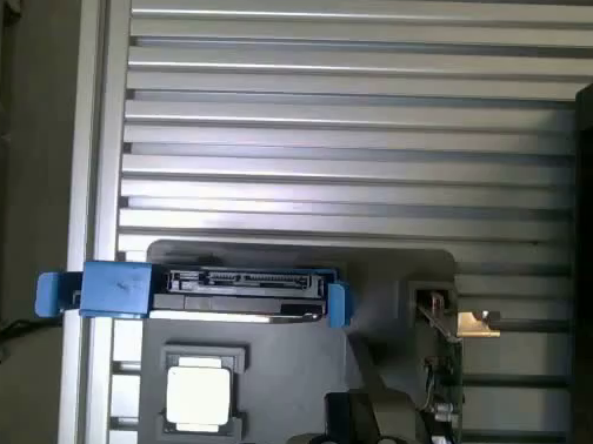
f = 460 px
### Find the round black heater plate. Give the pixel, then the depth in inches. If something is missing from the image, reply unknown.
unknown

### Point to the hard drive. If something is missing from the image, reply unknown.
(247, 289)

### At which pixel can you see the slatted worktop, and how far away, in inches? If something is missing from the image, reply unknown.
(348, 83), 13.4 inches

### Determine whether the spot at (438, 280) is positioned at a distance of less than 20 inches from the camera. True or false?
true

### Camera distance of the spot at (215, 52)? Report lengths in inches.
about 13.7 inches

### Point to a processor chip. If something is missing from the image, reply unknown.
(201, 395)

